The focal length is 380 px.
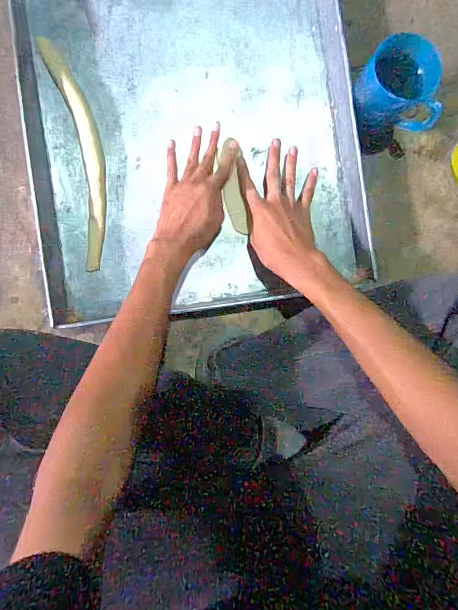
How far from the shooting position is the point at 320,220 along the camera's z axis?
0.523 metres

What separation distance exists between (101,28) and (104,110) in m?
0.111

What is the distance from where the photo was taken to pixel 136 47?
46.8 centimetres

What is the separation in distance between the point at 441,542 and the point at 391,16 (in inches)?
24.23

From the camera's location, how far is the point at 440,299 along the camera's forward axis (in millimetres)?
416

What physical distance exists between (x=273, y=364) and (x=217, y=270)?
14.8 cm

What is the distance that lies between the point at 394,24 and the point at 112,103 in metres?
0.411

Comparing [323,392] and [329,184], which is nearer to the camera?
[323,392]

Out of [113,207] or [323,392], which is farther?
[113,207]

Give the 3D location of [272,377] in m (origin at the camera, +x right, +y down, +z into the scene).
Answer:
(0.048, 0.077, 0.450)

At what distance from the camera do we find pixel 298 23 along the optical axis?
47.8cm

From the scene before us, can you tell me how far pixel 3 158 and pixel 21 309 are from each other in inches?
8.00

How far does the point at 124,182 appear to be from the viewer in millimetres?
494

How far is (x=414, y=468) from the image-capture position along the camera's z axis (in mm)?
364

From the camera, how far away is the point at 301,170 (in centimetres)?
51.1

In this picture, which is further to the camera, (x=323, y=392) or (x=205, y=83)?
(x=205, y=83)

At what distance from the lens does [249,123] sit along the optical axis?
1.632 feet

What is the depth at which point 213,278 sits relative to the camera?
52.0cm

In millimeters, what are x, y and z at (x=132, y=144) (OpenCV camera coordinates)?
(-133, -222, 488)

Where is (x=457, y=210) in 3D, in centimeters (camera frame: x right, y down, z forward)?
(32.3, -13.8, 53.0)

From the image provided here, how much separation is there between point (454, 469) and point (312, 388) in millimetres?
143
